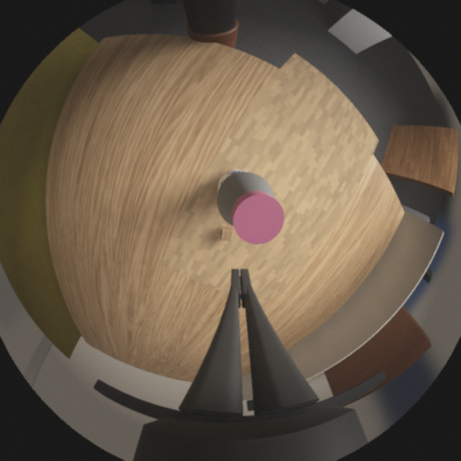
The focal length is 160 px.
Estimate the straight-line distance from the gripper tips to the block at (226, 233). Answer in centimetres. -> 11.0 cm away.
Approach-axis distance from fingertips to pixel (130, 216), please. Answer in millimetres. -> Around 109 mm forward.
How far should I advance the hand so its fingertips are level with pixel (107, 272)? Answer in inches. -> 4.8 in forward.
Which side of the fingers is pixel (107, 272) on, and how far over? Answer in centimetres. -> 30.3 cm left to line up with pixel (107, 272).
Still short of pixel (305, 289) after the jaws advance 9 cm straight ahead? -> Yes
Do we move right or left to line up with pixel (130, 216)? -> Confirmed: left.
